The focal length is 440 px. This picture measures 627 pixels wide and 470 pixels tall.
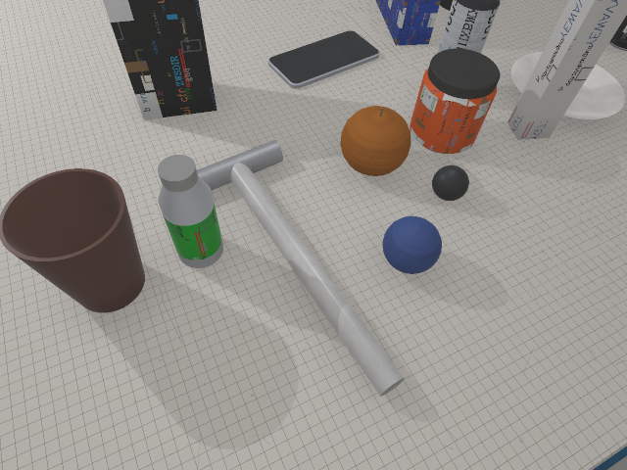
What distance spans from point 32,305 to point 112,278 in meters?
0.109

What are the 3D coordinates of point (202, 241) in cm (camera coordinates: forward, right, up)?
(40.7, -10.3, -0.6)

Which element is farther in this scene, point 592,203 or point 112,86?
point 112,86

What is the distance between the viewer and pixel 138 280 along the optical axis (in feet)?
1.338

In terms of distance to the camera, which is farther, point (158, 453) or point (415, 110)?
point (415, 110)

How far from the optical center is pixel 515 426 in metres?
0.365

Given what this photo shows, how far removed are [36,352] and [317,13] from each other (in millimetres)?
637

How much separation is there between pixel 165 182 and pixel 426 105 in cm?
31.4

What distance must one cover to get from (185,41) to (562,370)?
1.668 feet

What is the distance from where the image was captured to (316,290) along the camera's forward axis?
406 mm

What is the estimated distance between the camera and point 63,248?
0.397 meters

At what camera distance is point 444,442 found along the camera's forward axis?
35.6 cm

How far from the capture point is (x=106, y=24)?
0.687 metres

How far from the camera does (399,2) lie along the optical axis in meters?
0.653

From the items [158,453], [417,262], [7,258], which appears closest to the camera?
[158,453]

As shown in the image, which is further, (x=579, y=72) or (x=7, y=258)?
(x=579, y=72)

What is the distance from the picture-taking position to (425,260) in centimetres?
40.9

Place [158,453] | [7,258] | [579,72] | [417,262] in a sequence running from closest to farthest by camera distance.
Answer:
1. [158,453]
2. [417,262]
3. [7,258]
4. [579,72]

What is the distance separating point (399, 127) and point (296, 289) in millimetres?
205

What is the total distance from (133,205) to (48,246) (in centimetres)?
11.6

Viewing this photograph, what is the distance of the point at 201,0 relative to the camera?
742 millimetres

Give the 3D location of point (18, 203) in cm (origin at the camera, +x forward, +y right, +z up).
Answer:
(34.5, -23.1, 2.5)

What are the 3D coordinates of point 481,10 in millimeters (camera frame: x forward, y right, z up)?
(504, 192, 257)
